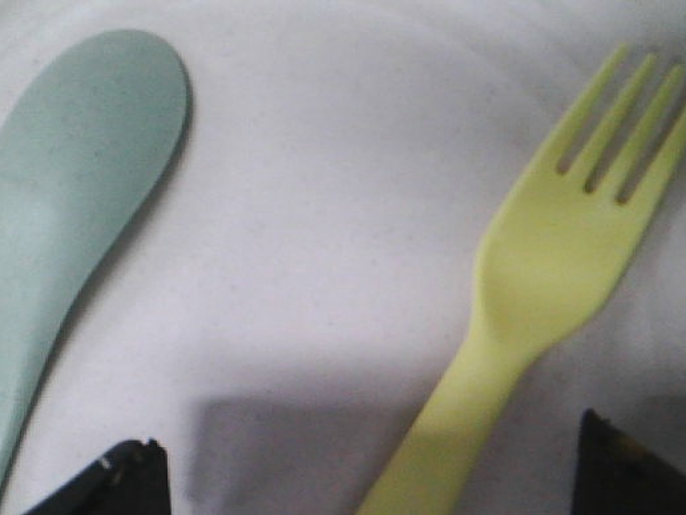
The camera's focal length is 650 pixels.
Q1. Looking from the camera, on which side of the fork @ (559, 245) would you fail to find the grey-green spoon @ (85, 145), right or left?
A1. right

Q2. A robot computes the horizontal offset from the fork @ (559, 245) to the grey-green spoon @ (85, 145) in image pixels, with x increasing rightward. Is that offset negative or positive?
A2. negative

